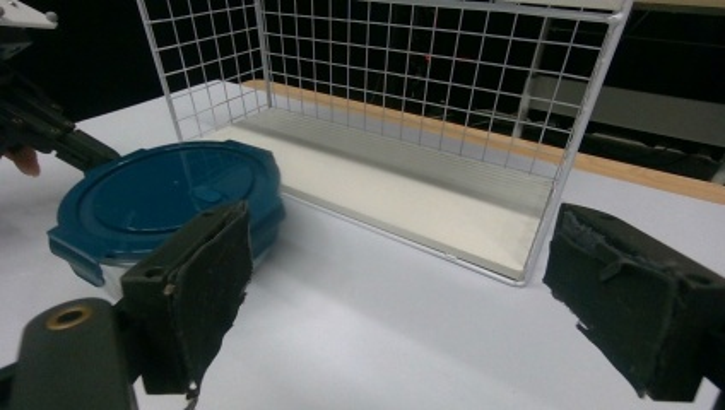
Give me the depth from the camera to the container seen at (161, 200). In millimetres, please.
I'd say 259 mm.
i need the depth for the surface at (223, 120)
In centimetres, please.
The surface at (223, 120) sits about 52.9 cm away.
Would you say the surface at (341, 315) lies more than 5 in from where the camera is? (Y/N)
Y
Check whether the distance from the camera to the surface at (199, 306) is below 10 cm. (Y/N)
Y
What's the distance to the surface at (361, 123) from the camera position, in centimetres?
Somewhere near 52.2 cm.
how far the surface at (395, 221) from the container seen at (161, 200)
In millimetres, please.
About 187 mm, straight-line.
